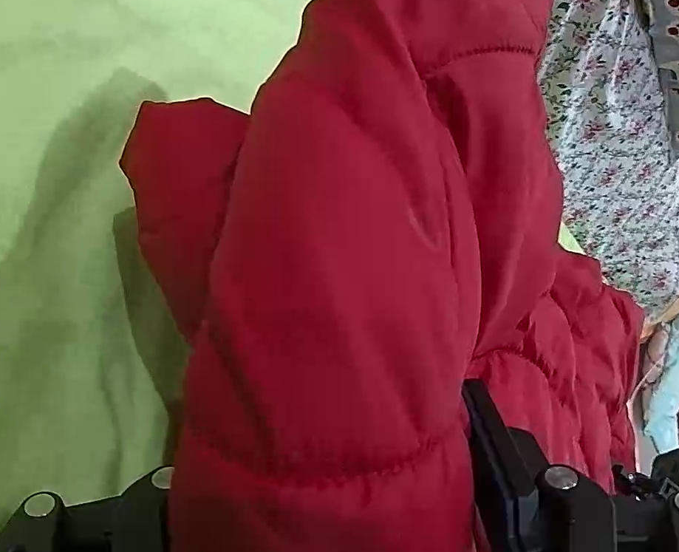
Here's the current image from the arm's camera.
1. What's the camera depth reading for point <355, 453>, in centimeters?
Looks like 7.6 cm.
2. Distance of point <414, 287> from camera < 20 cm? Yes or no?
yes
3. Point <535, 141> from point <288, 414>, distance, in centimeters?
Best guess: 10.9 cm.
